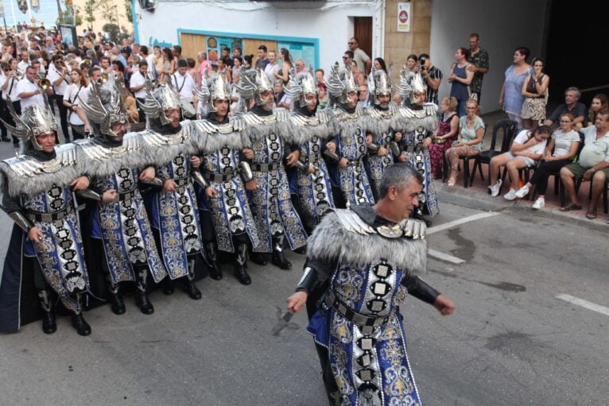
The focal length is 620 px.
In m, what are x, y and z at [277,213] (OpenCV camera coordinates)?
(-0.30, 0.11, 6.89)

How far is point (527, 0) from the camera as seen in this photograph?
48.6 ft

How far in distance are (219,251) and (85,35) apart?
2215cm

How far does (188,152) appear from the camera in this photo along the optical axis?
20.0ft

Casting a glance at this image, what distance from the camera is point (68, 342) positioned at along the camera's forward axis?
5.56 m

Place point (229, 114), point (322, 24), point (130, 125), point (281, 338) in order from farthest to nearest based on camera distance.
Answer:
point (322, 24)
point (130, 125)
point (229, 114)
point (281, 338)

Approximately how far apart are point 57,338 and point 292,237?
2.62 metres

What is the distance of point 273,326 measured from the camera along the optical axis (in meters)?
5.70

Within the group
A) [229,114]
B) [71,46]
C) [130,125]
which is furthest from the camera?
[71,46]

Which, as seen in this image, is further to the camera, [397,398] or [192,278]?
[192,278]

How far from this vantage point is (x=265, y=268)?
6969 millimetres

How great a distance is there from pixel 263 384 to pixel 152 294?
211 centimetres

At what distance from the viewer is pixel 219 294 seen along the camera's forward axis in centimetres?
642

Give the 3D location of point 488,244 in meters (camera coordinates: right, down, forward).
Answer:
(2.23, 0.50, 7.52)

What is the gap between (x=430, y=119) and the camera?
7.71 metres

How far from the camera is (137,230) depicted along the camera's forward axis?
19.2ft

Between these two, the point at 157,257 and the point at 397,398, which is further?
the point at 157,257

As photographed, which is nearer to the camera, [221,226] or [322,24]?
[221,226]

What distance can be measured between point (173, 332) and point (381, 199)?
2941 mm

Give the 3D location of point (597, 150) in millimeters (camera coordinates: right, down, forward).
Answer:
(3835, -687, 8141)

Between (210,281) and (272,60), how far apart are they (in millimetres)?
8259

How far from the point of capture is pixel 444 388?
468cm

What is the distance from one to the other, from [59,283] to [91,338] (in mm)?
582
